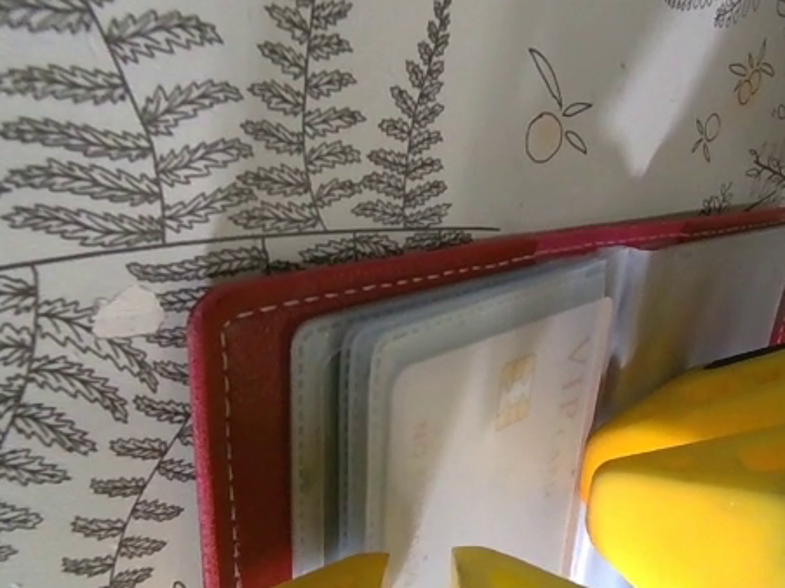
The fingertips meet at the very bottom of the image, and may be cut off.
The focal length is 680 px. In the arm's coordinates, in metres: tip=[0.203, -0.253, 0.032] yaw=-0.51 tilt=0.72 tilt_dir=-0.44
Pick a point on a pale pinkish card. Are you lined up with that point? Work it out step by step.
Pale pinkish card: at (493, 420)
Going straight down, the gripper lands at: (392, 558)
Offset right in the picture ≈ 0.021 m
Offset up in the picture ≈ 0.014 m
Picture right, in the arm's axes = (cos(yaw), sin(yaw)) = (cos(-0.51), sin(-0.51)) = (0.873, -0.488)
Picture up, in the arm's axes = (-sin(yaw), cos(yaw)) = (0.488, 0.873)
Move = offset right * picture right + offset up * picture up = 0.021 * (0.873, -0.488) + 0.014 * (0.488, 0.873) = (0.025, 0.002) m
New position = tip + move = (0.203, -0.253) + (0.025, 0.002) = (0.228, -0.251) m
Distance to move = sqrt(0.025^2 + 0.002^2) = 0.025 m
Lined up (within 0.02 m)? 0.025 >= 0.02, so no
